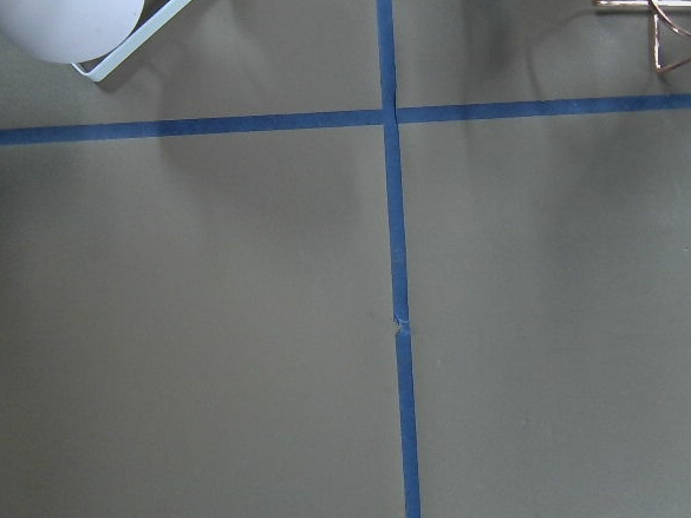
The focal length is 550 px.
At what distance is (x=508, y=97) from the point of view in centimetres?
35.0

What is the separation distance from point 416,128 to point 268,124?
0.094 metres

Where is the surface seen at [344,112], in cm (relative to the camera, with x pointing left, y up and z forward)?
(0.1, 9.3, 34.9)

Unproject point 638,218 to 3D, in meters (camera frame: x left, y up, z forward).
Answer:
(-0.191, 0.026, 0.355)

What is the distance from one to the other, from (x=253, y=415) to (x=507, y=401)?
0.543ft

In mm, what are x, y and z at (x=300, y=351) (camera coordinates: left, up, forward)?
(29, -59, 355)

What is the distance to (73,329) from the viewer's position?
1.155ft

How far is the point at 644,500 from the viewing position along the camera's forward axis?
36.3 centimetres

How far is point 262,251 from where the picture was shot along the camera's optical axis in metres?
0.352

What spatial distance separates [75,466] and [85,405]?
0.134 feet

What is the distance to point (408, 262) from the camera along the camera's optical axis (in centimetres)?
35.4

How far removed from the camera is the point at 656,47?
1.149 ft

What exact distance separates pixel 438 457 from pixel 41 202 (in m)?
0.302

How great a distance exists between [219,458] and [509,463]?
190mm

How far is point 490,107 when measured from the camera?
35.0 centimetres

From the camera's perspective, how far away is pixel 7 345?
1.154 feet

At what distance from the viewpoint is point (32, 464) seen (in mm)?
355

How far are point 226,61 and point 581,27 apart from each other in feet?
0.749
